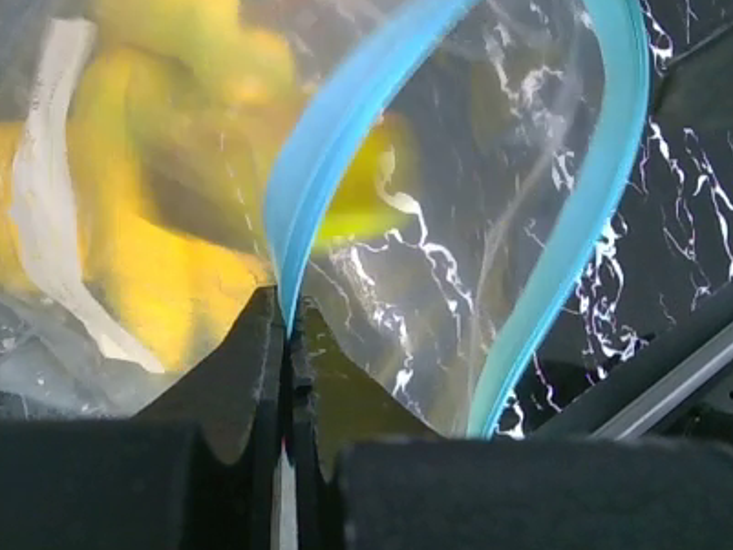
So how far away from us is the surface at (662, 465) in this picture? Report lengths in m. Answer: It's roughly 0.036 meters from the lens.
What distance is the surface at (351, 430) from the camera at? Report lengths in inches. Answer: Depth: 3.3 inches.
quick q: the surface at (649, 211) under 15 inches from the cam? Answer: No
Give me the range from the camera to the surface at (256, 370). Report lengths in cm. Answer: Around 10.2 centimeters.
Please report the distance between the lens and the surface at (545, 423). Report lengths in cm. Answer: Its depth is about 49.0 centimeters.
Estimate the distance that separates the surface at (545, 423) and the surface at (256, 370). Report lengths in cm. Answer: Just about 41.8 centimeters.
